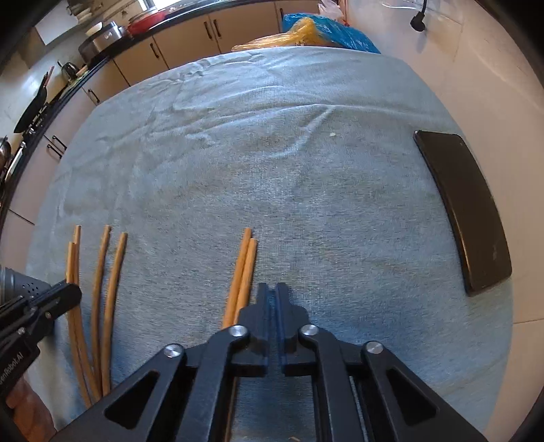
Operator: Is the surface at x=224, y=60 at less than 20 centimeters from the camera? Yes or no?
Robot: No.
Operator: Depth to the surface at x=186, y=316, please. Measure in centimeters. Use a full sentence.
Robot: The depth of the surface at x=186, y=316 is 12.8 centimeters.
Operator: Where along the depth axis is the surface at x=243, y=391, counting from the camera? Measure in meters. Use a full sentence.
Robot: The z-distance from the camera to the surface at x=243, y=391 is 0.106 meters.
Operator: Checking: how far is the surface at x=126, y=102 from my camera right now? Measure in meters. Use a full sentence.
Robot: From the viewpoint of this photo, the surface at x=126, y=102 is 0.265 meters away.
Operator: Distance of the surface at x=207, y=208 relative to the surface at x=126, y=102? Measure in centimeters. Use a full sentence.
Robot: Taking depth into account, the surface at x=126, y=102 and the surface at x=207, y=208 are 33.7 centimeters apart.
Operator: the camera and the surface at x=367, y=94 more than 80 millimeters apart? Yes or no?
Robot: Yes.
